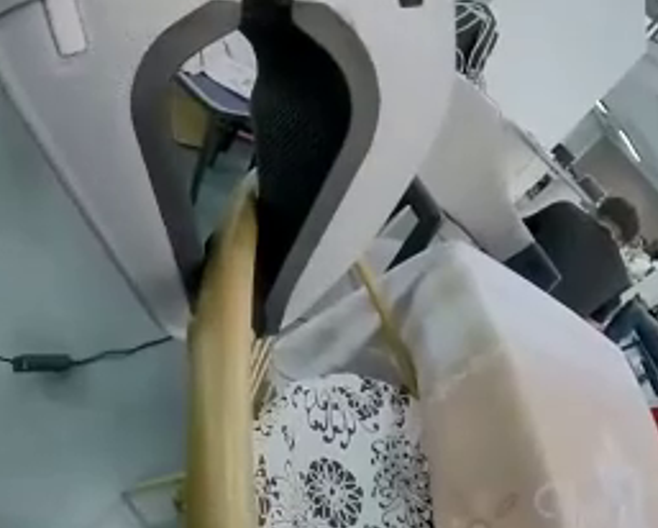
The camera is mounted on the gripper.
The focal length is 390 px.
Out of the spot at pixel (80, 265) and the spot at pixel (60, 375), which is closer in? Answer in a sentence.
The nearer one is the spot at pixel (60, 375).
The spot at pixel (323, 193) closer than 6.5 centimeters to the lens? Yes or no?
no
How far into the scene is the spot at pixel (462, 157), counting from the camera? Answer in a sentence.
I'd say 93.5 centimeters.
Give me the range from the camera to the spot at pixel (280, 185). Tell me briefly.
Close to 11.3 centimeters.
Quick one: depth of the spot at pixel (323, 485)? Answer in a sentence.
I'd say 37.0 centimeters.
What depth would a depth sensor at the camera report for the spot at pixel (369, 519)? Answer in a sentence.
The spot at pixel (369, 519) sits about 37.7 centimeters away.
